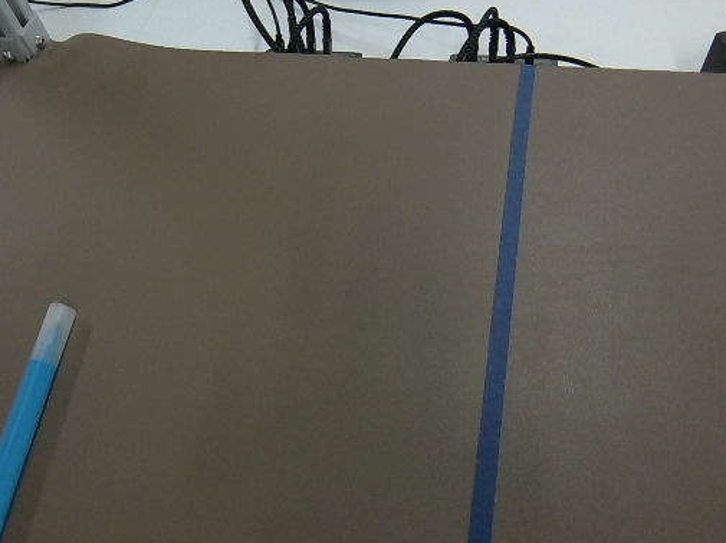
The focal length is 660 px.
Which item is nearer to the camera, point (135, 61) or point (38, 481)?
point (38, 481)

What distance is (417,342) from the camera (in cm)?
35.5

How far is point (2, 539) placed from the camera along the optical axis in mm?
316

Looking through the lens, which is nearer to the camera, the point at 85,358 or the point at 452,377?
the point at 452,377

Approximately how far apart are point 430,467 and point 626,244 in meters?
0.168

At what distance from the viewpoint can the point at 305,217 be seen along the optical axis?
0.406 meters

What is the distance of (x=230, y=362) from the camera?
357 millimetres

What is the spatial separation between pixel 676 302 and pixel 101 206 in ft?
1.138

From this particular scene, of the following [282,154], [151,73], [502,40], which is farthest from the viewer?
[502,40]

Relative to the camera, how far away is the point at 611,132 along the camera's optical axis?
42.2cm

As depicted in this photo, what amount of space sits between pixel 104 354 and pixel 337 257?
142mm

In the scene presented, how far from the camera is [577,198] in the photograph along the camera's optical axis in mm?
396

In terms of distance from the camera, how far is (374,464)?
322 millimetres

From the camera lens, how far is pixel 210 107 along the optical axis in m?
0.465

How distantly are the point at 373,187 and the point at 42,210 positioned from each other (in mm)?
218

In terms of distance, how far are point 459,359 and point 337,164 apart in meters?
0.154

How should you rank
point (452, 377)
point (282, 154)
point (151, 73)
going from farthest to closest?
point (151, 73) → point (282, 154) → point (452, 377)

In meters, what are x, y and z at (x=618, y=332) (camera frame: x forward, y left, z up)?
(0.349, -0.132, -0.031)

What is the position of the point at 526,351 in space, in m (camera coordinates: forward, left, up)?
(0.347, -0.084, -0.041)

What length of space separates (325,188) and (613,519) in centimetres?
24.0

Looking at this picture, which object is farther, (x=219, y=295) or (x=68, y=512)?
(x=219, y=295)

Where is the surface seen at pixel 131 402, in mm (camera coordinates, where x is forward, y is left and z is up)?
(349, 123, -70)

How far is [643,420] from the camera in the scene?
1.063ft
